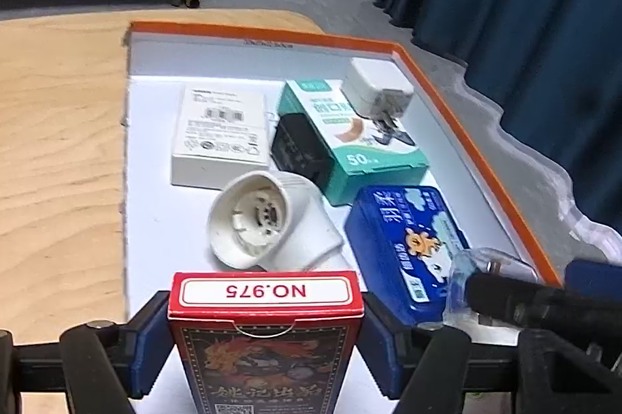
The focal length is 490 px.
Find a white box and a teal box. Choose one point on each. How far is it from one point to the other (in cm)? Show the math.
White box: pixel (219, 132), depth ≈ 30.4 cm
Teal box: pixel (372, 153), depth ≈ 31.1 cm
Difference in the image plane ≈ 9.8 cm
Depth difference = 31.1 - 30.4 = 0.7 cm
Total distance = √(difference in the image plane² + depth difference²) = √(9.8² + 0.7²) = 9.8 cm
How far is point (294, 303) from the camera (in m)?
0.138
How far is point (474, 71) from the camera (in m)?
1.319
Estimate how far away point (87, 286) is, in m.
0.241
